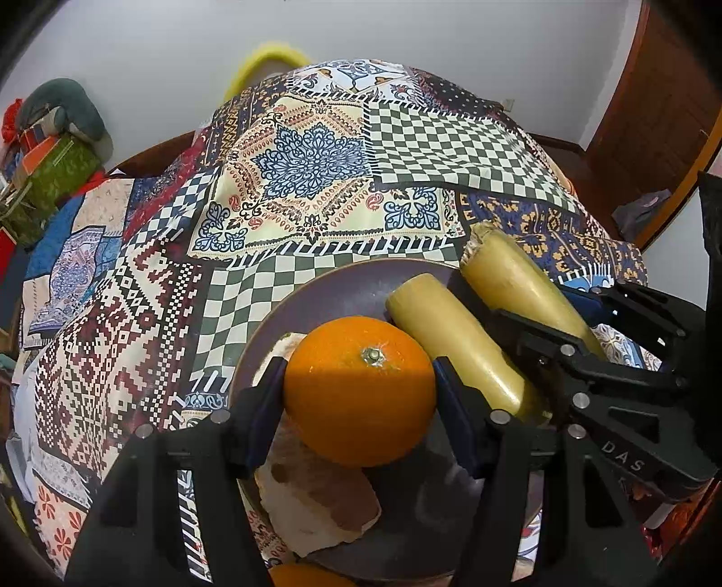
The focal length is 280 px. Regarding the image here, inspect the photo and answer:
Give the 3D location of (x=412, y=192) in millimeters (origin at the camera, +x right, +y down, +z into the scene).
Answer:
(45, -87, 229)

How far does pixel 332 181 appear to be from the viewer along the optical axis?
0.243 metres

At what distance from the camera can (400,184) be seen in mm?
233

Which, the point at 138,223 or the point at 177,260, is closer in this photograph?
the point at 177,260

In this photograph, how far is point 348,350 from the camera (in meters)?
0.098

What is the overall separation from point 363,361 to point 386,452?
37 mm

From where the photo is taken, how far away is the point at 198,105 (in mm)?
871

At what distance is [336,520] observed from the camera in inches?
3.86

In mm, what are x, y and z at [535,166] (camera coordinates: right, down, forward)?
(241, -175, 300)

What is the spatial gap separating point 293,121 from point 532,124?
5.986 ft

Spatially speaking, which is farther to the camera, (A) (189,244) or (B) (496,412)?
(A) (189,244)

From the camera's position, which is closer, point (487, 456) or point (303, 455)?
point (487, 456)

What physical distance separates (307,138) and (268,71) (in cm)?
99.6

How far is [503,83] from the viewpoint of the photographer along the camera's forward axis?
1.042 metres

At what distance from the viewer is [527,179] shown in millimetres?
252

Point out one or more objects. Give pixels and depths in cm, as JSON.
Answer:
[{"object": "patchwork cloth", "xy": [307, 172], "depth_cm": 26.4}, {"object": "purple plate", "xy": [334, 289], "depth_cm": 17.5}]

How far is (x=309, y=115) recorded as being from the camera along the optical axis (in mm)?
291

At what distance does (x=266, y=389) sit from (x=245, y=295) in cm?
11.1
